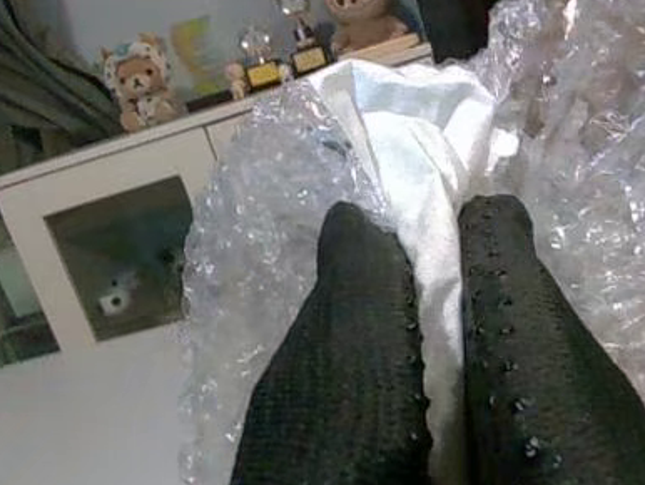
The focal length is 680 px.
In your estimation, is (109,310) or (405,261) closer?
(405,261)

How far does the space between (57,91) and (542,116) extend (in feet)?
4.485

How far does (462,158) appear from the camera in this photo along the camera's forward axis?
0.346ft

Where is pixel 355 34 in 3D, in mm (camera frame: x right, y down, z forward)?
(59, -378, 1197)

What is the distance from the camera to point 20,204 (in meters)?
1.103

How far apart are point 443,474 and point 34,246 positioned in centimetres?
114.9

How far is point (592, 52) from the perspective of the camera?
111mm

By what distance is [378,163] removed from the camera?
0.338ft

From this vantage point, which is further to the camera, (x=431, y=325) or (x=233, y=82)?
(x=233, y=82)

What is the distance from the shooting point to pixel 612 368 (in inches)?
2.52

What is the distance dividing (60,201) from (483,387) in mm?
1118

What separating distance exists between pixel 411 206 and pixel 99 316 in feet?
3.805

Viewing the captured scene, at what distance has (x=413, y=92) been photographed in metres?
0.113

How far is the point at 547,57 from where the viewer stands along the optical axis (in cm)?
11.3

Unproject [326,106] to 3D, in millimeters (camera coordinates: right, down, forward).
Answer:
(1, -23, 113)

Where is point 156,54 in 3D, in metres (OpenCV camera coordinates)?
(-0.302, -0.344, 1.234)

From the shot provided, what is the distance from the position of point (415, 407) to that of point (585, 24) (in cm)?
8.0

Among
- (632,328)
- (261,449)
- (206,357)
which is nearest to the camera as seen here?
(261,449)

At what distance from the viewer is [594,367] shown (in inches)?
2.48

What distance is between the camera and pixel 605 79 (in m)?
0.111

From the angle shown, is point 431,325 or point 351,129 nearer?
point 431,325

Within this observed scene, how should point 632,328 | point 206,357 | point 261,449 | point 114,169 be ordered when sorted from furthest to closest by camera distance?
point 114,169 > point 206,357 > point 632,328 > point 261,449

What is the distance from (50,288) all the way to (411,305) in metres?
1.156
